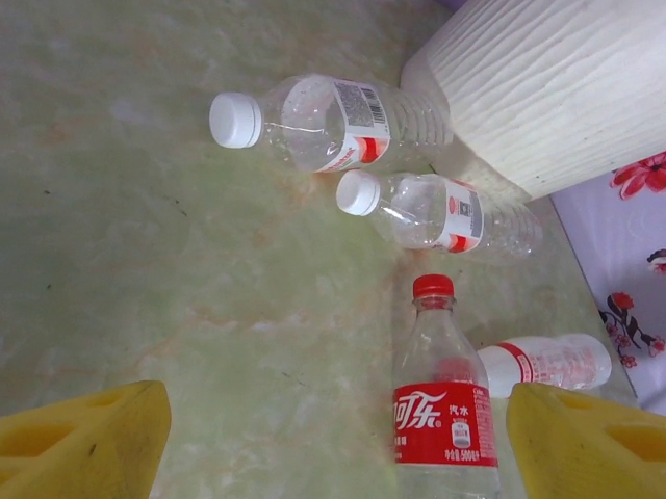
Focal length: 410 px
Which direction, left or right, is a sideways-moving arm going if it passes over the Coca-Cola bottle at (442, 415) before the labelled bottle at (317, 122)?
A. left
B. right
A
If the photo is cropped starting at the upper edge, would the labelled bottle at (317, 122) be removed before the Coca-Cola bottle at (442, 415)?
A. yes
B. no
A
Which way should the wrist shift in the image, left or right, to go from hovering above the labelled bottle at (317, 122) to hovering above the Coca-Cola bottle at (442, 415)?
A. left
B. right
B
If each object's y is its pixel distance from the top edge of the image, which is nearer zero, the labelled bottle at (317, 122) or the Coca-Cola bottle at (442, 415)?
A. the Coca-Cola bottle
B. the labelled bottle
B
